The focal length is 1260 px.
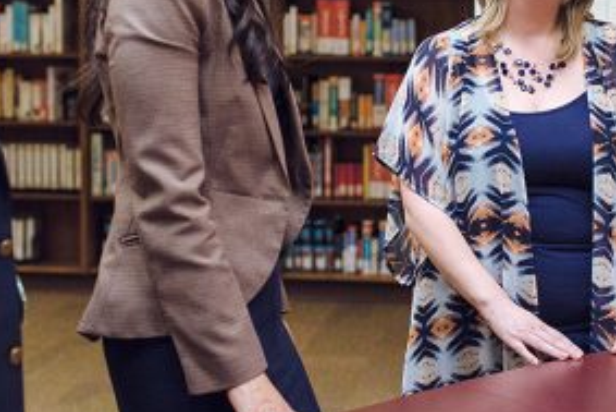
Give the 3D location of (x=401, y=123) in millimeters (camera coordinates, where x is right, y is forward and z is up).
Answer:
(164, 2202, 145)

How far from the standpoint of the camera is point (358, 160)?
614 cm

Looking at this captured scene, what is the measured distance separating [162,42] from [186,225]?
8.6 inches

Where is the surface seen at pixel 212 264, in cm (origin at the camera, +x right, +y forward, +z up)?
(-11, 151, -7)

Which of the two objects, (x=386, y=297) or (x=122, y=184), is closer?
(x=122, y=184)

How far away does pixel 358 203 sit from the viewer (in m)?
5.99

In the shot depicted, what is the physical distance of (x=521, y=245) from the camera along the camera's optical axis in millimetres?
2091

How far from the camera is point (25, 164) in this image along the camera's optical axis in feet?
20.8

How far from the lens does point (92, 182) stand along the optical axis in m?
6.21

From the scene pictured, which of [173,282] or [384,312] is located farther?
[384,312]

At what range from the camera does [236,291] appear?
1526 mm

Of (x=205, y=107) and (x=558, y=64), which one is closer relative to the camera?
(x=205, y=107)

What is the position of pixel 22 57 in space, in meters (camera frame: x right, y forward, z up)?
(-1.41, 6.33, 0.74)

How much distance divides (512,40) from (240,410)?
0.97m

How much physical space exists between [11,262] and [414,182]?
1.03 m

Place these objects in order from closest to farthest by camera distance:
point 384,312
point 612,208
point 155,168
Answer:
point 155,168 → point 612,208 → point 384,312

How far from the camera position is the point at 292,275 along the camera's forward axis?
19.7 feet

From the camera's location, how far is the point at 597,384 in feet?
5.60

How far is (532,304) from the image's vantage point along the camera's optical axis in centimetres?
209

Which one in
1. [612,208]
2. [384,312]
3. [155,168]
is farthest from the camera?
[384,312]

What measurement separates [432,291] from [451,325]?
0.22 feet

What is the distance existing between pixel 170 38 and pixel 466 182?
2.50ft

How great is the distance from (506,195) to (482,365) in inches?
11.6
